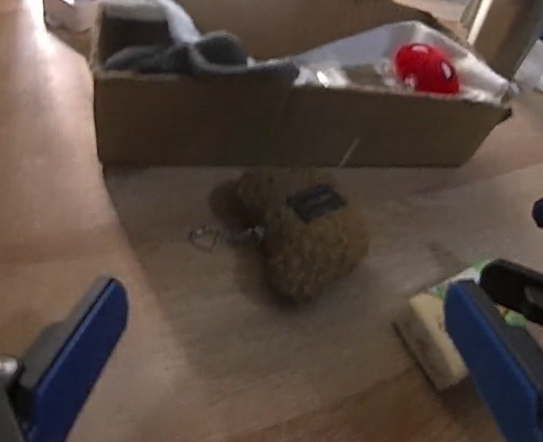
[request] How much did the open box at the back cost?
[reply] I can't tell its price from the photo.
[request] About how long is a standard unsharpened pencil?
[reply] A standard unsharpened pencil is about 19 centimetres long.
[request] Is point x=20, y=339 further away from the camera than point x=413, y=328? Answer in JSON.
[reply] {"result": false}
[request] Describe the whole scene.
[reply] A fuzzy brown object with a dark label and a small metal chain lies on a wooden surface, between two blue gripper fingers. Behind it is an open cardboard box holding grey fabric, clear plastic and something red, and a pale block-like item with a colourful top is at the lower right.
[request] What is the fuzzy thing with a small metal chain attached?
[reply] A plush keychain
[request] Say which is more distant from the camera: the brown plush at x=308, y=245 or point x=28, y=58. Answer in JSON.
[reply] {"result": "point x=28, y=58"}
